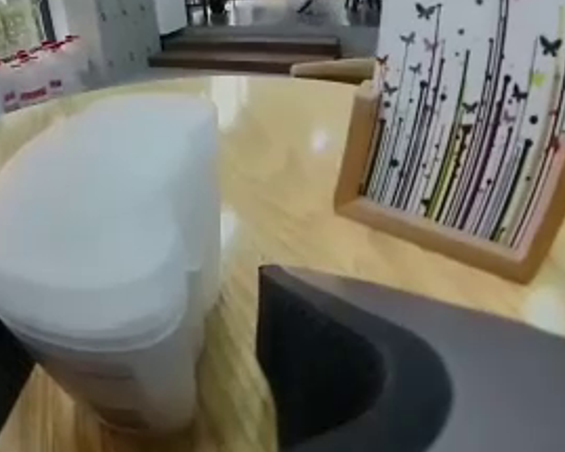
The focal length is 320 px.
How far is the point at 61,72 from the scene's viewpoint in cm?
171.9

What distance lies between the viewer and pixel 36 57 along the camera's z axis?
1518 millimetres

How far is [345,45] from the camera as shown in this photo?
291.9cm

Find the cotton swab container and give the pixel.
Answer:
[97, 240]

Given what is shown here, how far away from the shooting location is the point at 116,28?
2.13m

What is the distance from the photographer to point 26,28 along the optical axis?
1.83 metres

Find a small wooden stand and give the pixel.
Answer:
(444, 236)

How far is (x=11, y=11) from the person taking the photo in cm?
161.1

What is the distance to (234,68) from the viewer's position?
2.63 meters

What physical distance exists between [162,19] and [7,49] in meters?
1.67

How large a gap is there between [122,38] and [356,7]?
310.4 centimetres

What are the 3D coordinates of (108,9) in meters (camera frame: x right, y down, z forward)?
(-1.360, -1.794, 1.946)

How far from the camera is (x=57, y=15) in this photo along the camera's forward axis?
1.92 metres

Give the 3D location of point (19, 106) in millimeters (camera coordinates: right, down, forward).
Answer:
(-1793, -748, 1575)

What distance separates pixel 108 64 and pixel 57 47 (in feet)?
1.74

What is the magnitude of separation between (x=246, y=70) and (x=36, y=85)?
1.81 metres
